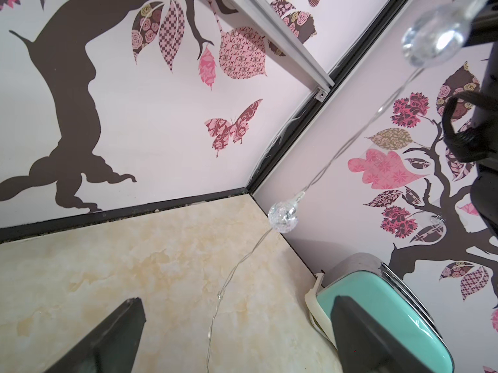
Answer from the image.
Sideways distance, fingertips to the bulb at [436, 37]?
right by 11.3 cm
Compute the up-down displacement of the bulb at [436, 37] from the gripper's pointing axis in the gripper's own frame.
up by 10.3 cm
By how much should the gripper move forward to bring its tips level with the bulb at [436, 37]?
about 8.3 cm
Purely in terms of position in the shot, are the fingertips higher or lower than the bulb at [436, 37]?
lower
